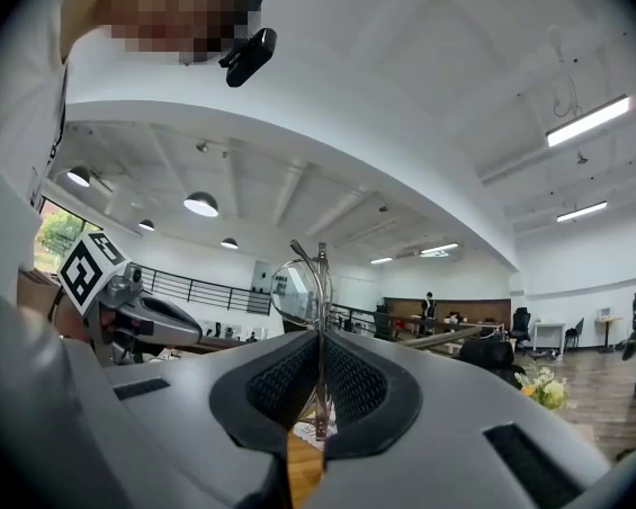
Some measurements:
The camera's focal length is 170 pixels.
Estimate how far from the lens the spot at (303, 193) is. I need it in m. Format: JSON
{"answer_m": 4.07}

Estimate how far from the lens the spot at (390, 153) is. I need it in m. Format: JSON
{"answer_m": 1.21}

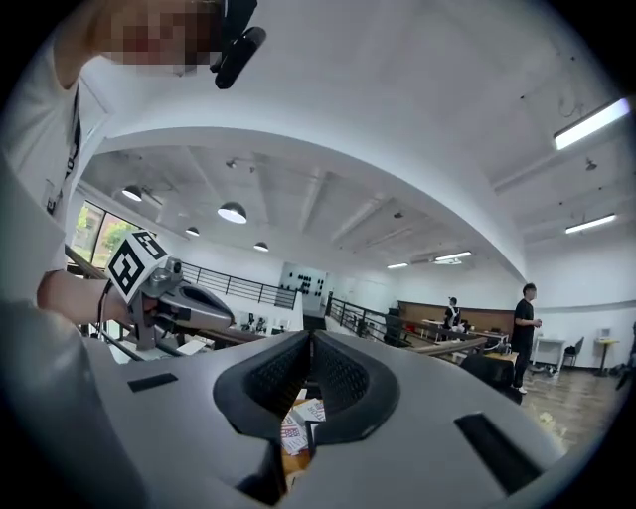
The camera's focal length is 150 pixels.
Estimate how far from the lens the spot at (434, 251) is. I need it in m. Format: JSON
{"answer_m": 4.71}

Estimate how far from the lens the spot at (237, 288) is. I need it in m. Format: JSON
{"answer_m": 5.87}

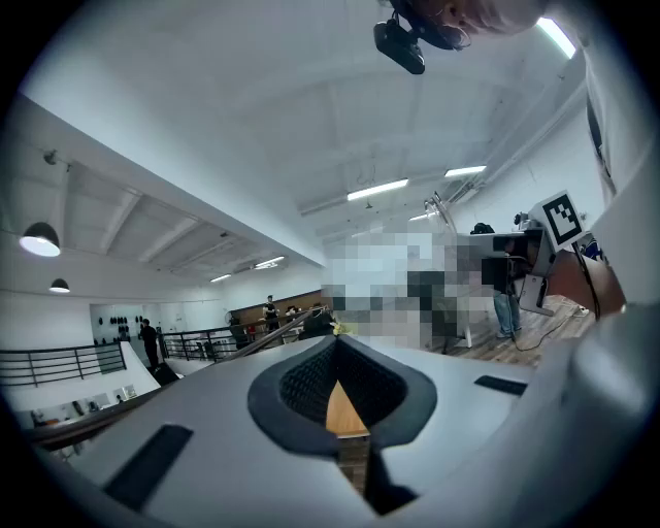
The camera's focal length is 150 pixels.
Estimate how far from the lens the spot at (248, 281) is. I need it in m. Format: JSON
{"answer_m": 6.66}

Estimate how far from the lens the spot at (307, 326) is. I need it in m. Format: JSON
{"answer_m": 1.72}

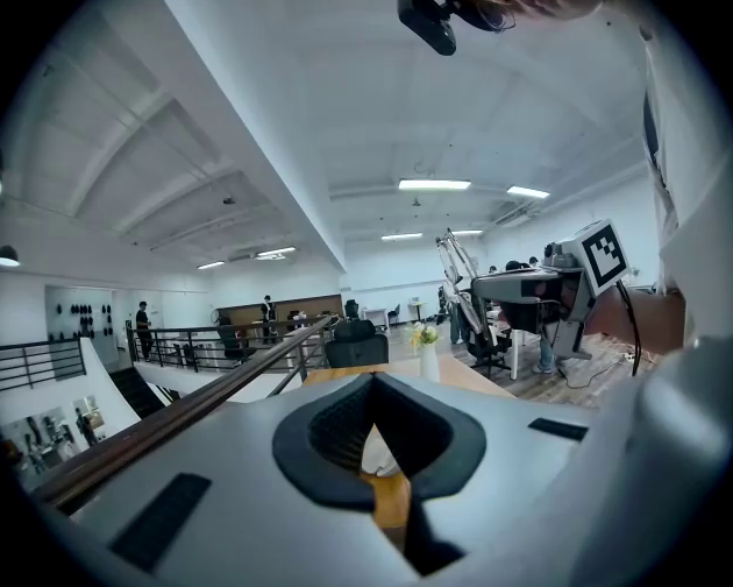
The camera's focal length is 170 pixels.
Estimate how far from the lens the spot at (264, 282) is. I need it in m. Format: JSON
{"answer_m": 5.53}

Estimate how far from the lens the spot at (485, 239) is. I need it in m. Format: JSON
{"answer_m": 5.63}

